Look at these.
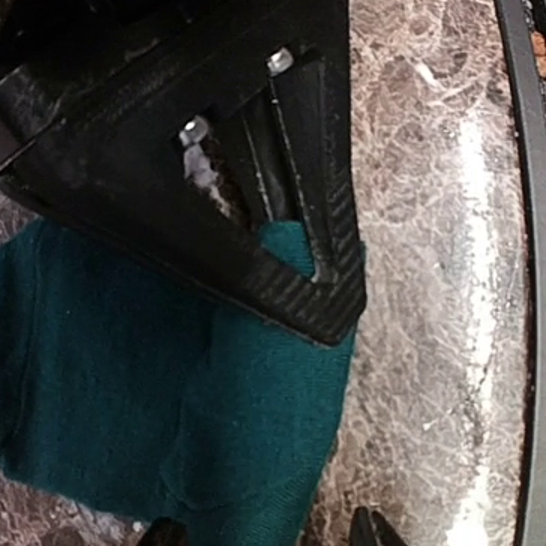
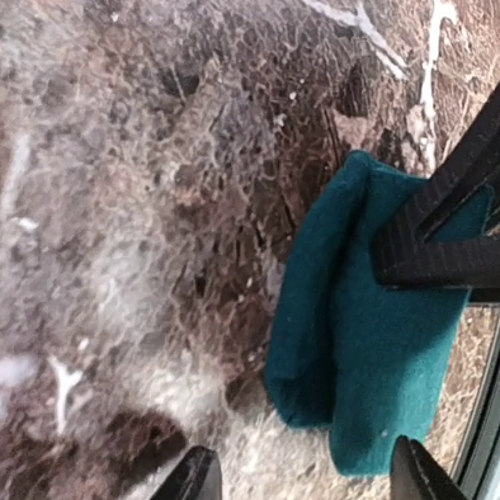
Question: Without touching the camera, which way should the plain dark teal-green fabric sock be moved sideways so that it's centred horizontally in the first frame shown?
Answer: Right

